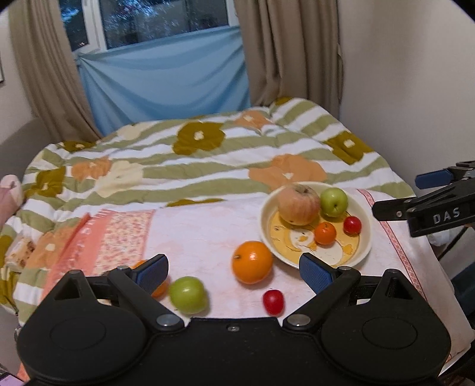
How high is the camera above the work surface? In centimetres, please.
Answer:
about 29.7 centimetres
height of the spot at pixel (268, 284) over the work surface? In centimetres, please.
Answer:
about 0.0 centimetres
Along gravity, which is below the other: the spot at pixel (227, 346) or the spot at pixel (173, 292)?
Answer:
the spot at pixel (173, 292)
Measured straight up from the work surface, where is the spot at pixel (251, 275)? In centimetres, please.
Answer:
about 3.3 centimetres
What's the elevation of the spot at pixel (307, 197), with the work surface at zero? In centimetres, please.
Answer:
about 6.7 centimetres
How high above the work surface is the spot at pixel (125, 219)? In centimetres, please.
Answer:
about 0.0 centimetres
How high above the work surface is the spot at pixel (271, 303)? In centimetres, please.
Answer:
about 2.0 centimetres
